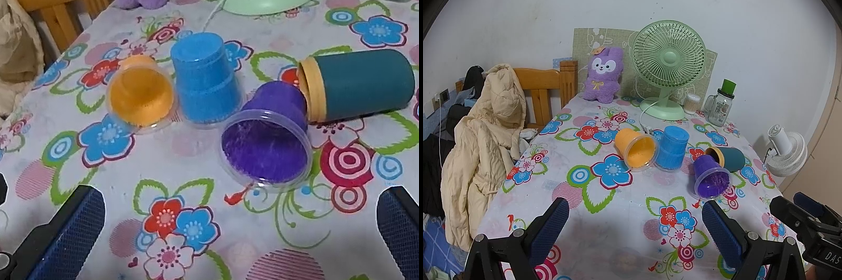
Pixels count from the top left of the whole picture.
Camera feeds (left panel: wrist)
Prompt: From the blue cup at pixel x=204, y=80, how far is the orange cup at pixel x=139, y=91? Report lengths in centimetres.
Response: 10 centimetres

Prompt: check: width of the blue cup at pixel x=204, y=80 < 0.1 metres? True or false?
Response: true

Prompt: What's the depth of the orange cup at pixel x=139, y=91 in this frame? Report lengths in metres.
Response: 0.38 metres

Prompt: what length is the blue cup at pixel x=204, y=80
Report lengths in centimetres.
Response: 9 centimetres

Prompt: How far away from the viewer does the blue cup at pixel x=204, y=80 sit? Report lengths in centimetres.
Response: 32 centimetres

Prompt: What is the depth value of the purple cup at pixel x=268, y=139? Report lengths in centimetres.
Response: 30 centimetres

